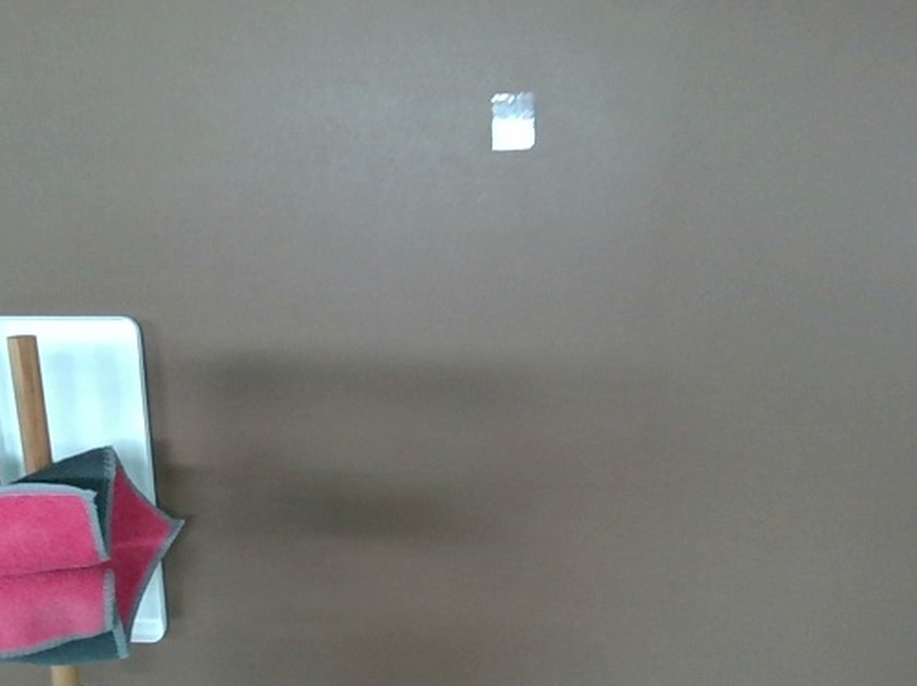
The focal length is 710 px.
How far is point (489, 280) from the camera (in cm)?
45.7
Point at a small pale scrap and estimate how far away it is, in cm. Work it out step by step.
Position in the image: (515, 108)
Endpoints: (513, 94), (513, 149)
Size in pixels = 149 - 94 = 55 px
Real size ≈ 3.2 cm
Distance from the camera = focal length * real size / size in pixels = 710 * 3.2 / 55 = 41.3 cm
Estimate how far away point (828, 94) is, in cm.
42.2
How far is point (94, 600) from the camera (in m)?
0.392
